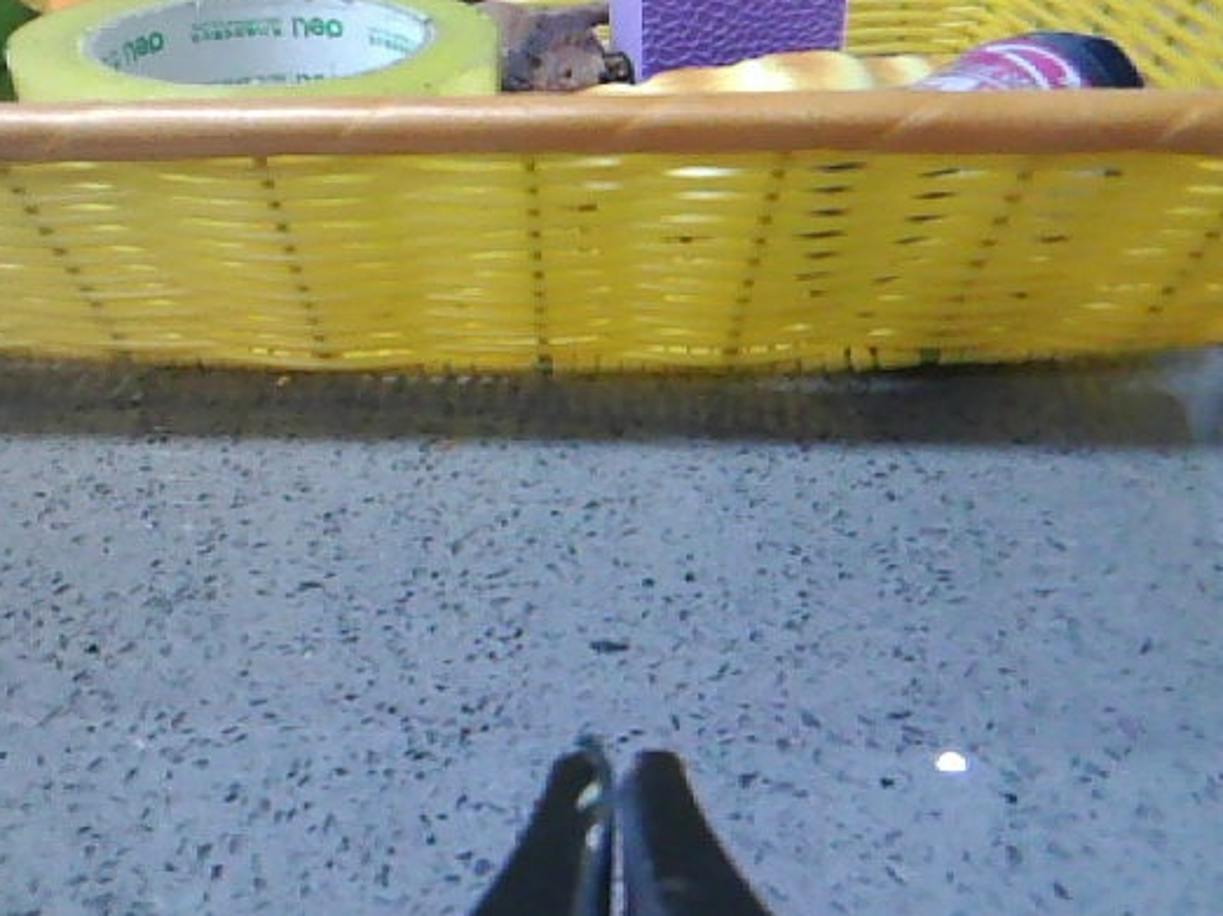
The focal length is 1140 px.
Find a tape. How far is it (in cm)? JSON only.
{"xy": [237, 40], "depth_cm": 30.6}
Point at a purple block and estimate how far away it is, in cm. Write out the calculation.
Position in the image: (664, 24)
Edges: (612, 31), (844, 31)
Apparent size = 844 - 612 = 232 px
True size: about 7.0 cm
Depth = focal length * true size / apparent size = 1140 * 7.0 / 232 = 34.4 cm
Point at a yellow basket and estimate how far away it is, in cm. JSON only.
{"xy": [779, 230], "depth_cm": 20.4}
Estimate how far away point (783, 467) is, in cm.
23.2
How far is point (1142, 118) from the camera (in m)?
0.181
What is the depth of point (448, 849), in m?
0.159
